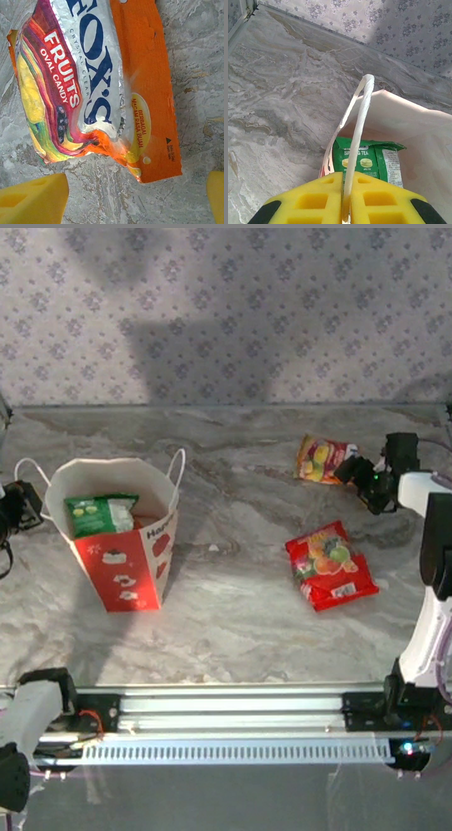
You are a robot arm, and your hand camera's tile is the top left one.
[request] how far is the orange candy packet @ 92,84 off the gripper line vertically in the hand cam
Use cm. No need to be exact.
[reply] 4 cm up.
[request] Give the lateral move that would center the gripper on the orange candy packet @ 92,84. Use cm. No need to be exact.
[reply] 2 cm left.
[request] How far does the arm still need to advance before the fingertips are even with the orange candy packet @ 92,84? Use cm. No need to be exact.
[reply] About 2 cm.
